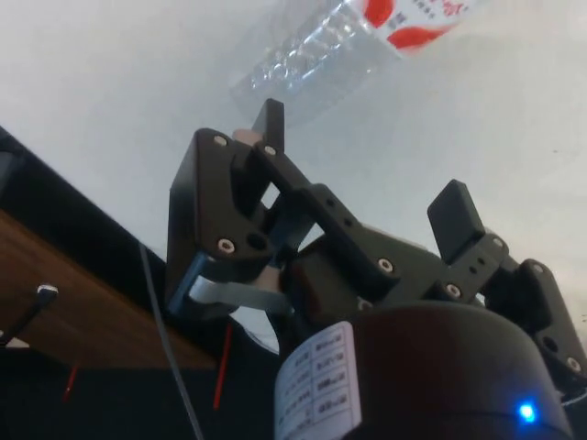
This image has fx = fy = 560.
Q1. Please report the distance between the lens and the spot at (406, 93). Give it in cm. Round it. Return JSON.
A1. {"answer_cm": 40}

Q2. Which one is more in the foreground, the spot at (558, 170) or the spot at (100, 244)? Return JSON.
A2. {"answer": "spot at (558, 170)"}

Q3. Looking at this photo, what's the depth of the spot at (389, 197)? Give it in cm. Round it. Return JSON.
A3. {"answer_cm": 52}

